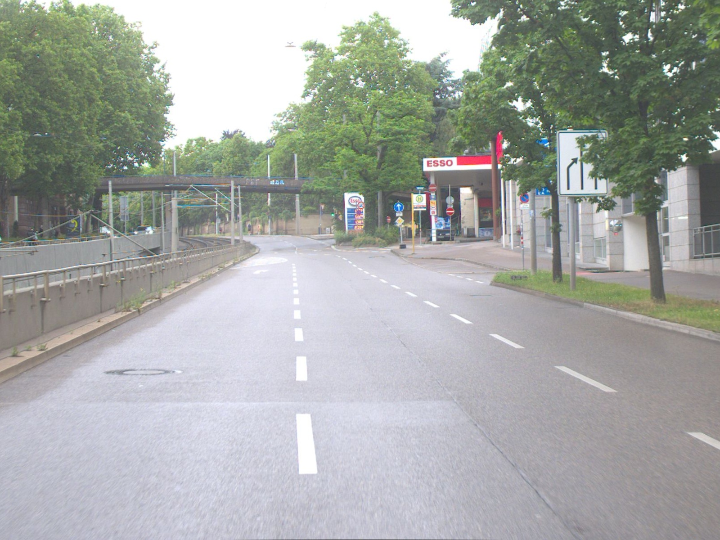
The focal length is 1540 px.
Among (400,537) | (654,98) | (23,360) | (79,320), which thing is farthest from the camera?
(654,98)

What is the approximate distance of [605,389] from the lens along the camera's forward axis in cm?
1535

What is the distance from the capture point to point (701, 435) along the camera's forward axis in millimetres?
12064

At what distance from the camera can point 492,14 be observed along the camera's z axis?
96.7 feet

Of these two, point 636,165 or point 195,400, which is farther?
point 636,165

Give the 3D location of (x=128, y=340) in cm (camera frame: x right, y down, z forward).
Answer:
(-339, 103, 2257)

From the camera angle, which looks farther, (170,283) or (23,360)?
(170,283)

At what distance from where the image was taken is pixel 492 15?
2954cm

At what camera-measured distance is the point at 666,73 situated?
28972 mm

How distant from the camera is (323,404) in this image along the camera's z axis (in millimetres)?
14065

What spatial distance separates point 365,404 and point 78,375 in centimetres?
409

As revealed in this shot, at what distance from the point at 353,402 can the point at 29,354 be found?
16.1 ft

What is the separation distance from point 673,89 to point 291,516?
2347 centimetres

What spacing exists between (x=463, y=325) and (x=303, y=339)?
4710mm

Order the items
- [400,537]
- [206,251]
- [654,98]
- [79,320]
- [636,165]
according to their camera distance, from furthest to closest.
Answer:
[206,251], [636,165], [654,98], [79,320], [400,537]

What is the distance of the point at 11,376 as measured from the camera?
1542 cm

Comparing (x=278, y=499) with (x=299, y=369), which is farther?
(x=299, y=369)

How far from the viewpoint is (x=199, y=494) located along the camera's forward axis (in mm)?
9234

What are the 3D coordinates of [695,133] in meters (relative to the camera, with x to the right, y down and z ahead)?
(6.39, -2.57, 29.36)

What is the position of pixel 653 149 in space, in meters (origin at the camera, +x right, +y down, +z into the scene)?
(5.70, -2.32, 29.95)

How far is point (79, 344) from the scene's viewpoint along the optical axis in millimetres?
20028

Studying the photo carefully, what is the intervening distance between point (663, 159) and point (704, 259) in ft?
60.7

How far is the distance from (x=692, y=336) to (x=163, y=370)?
9587mm
